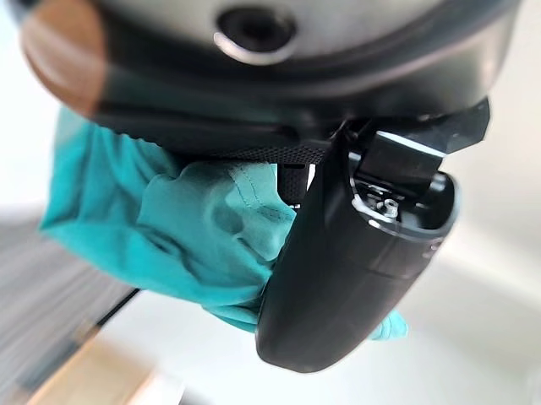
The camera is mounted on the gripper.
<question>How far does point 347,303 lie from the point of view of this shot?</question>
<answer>2.8 in.</answer>
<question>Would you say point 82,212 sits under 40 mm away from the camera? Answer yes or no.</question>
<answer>No.</answer>
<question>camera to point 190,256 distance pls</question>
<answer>3.5 in.</answer>
